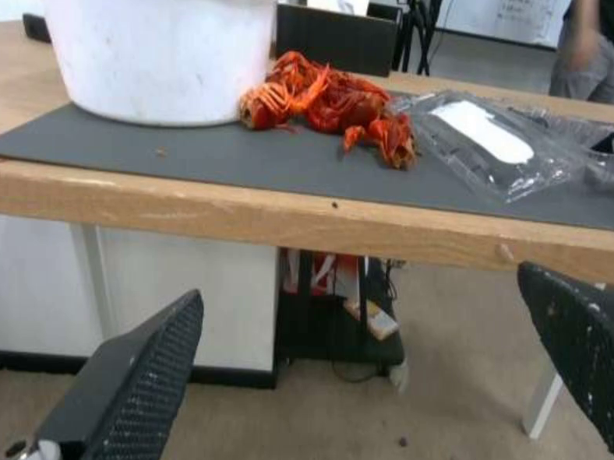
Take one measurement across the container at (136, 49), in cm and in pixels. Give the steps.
Physical size ≈ 18.6 cm
Edges: (54, 49), (269, 49)
Apparent size = 269 - 54 = 215 px
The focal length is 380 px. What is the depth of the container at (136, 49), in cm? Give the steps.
Depth = focal length × physical size / apparent size = 380 × 18.6 / 215 = 32.9 cm
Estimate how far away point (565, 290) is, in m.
0.096
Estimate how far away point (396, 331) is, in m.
1.325
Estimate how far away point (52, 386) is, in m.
1.120
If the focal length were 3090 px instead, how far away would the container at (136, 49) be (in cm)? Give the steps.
Depth = focal length × physical size / apparent size = 3090 × 18.6 / 215 = 267.3 cm
